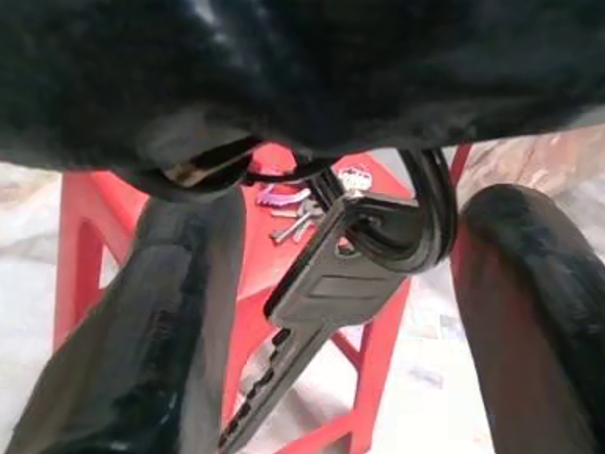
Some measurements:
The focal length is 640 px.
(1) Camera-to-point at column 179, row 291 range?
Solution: Its depth is about 66 mm.
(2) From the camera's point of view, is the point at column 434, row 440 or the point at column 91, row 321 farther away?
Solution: The point at column 434, row 440 is further away.
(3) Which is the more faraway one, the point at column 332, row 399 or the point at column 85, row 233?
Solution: It would be the point at column 332, row 399.
